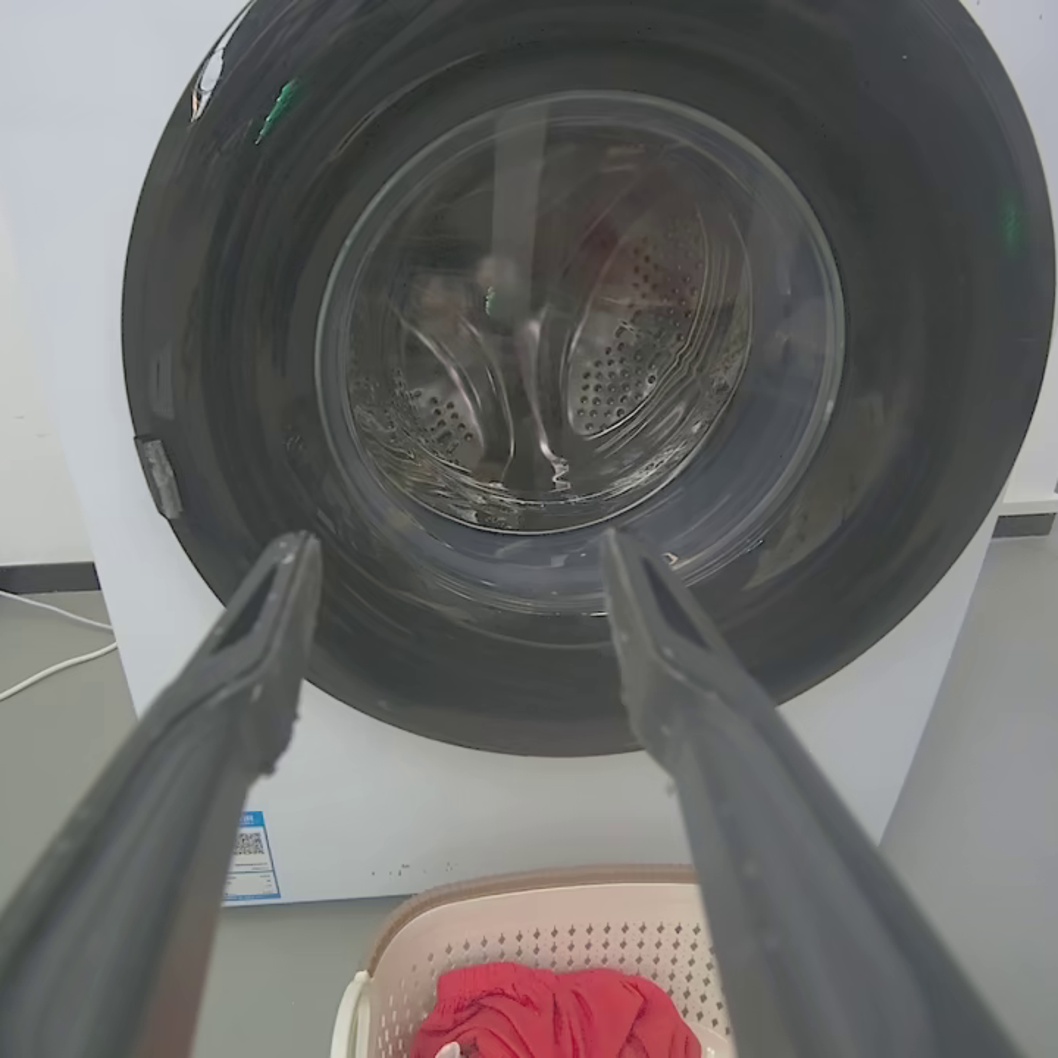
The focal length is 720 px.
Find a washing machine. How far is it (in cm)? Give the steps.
Pixel: (516, 274)
Edge pixels: (68, 454), (1025, 430)
Size in pixels = sqrt((1025 - 68)^2 + (454 - 430)^2) = 957 px
Actual size ≈ 54.8 cm
Depth = focal length * actual size / size in pixels = 720 * 54.8 / 957 = 41.2 cm
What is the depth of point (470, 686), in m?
0.47
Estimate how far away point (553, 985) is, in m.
0.50
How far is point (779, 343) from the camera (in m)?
0.46
